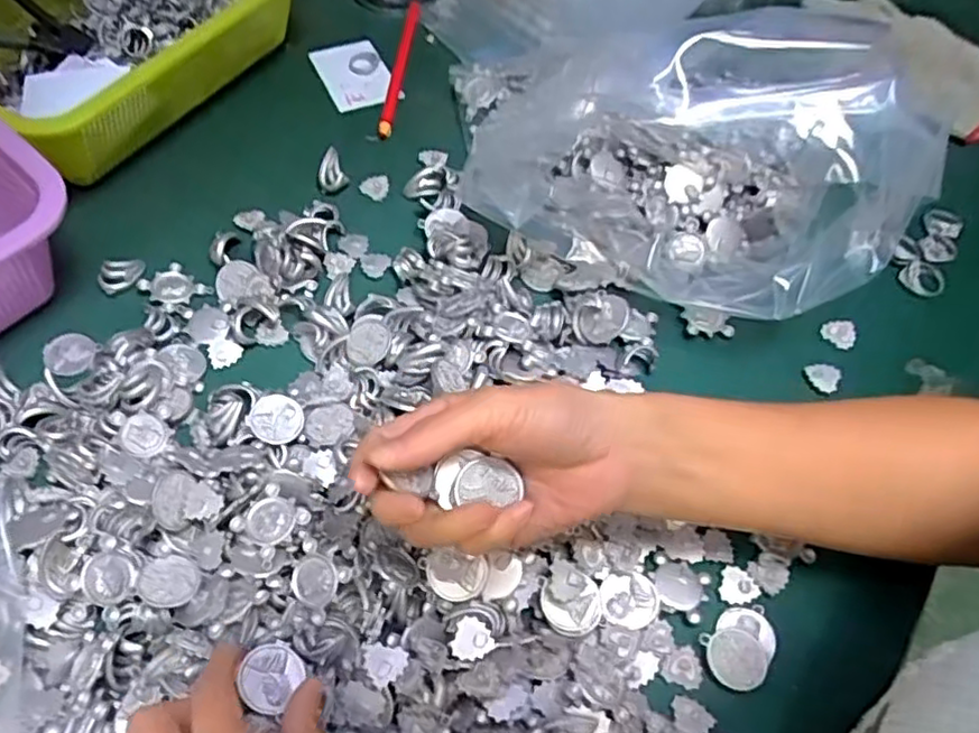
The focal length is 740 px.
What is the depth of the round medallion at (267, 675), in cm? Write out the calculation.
Edges: (290, 646), (247, 709)
True span ≈ 3.3 cm
Apparent span = √((290 - 247)² + (709 - 646)²) = 76 px
Depth = focal length × true span / apparent span = 740 × 3.3 / 76 = 32.1 cm
